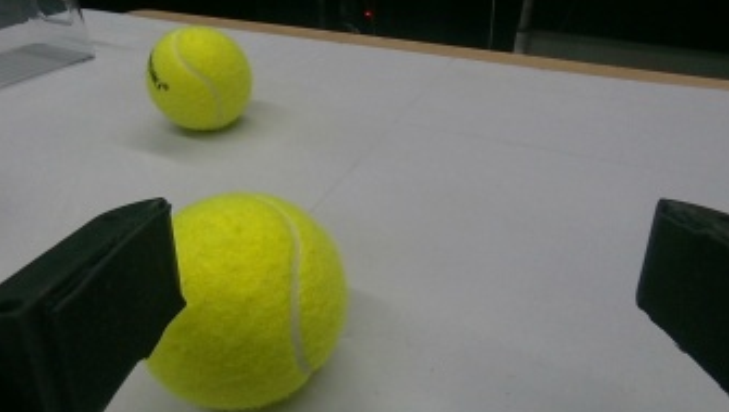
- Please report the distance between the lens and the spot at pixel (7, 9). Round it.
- Close to 37 cm.
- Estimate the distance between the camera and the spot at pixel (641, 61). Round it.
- It's 146 cm away.
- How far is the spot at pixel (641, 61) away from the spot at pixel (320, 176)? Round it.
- Just about 155 cm.
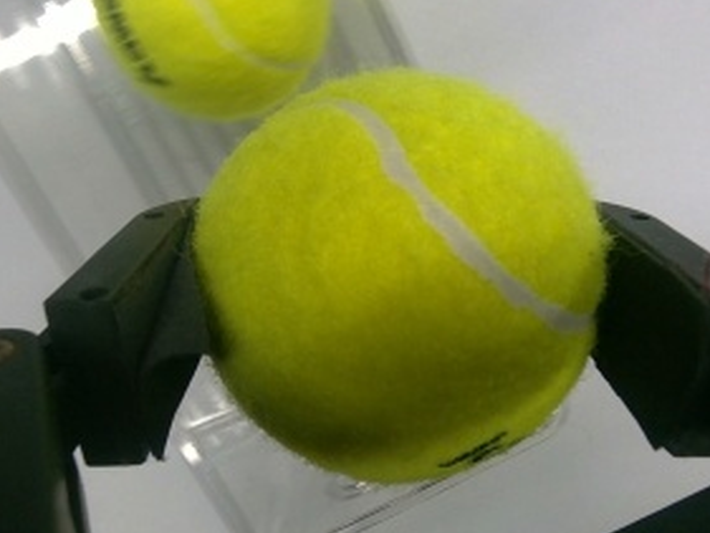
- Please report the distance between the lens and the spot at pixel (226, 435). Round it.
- Close to 23 cm.
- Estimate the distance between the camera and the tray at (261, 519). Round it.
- It's 23 cm away.
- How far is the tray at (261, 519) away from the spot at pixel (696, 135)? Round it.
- Just about 24 cm.
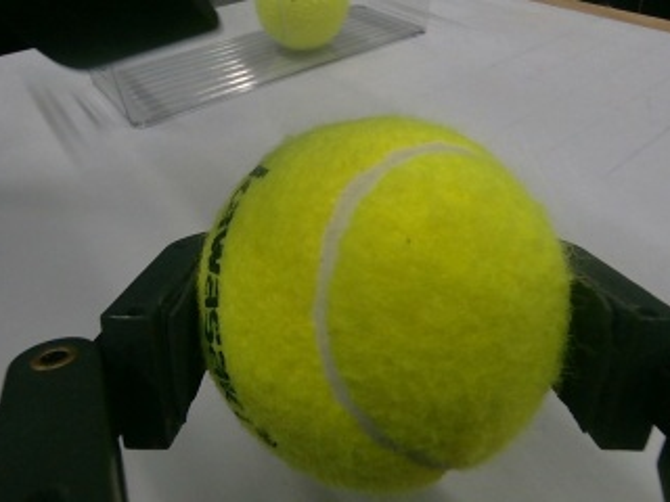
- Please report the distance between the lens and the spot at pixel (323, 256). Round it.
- Close to 5 cm.
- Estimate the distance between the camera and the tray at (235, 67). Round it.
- It's 33 cm away.
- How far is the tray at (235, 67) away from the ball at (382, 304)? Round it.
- Just about 32 cm.
